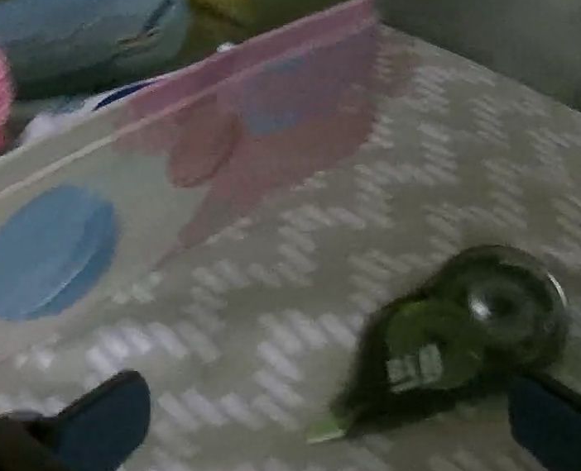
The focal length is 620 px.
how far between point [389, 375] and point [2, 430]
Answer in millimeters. 118
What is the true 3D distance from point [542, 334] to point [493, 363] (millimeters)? 19
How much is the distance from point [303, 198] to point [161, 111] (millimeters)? 79
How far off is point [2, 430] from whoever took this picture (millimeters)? 89
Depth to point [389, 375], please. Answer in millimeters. 179
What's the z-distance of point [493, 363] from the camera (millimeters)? 175
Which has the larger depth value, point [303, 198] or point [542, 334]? point [303, 198]
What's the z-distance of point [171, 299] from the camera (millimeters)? 204
